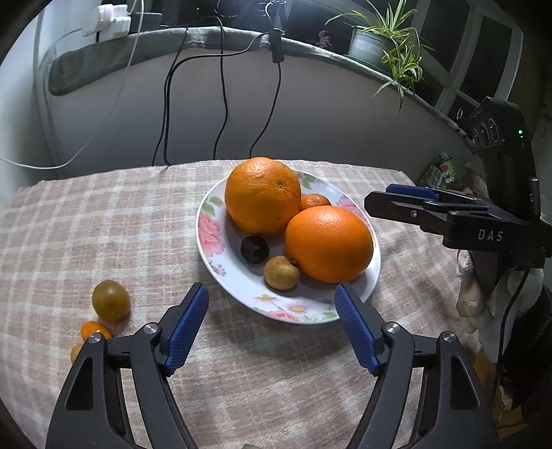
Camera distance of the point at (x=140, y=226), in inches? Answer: 7.5 inches from the camera.
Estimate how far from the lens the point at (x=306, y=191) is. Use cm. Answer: The camera is 24.6 centimetres from the point at (x=306, y=191).
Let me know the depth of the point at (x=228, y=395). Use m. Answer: Roughly 0.114 metres from the viewpoint.
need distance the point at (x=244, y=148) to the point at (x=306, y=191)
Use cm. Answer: The distance is about 24.7 centimetres.
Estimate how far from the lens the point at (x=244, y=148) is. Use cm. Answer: Depth: 43.1 centimetres.
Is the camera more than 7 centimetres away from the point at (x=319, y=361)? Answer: yes
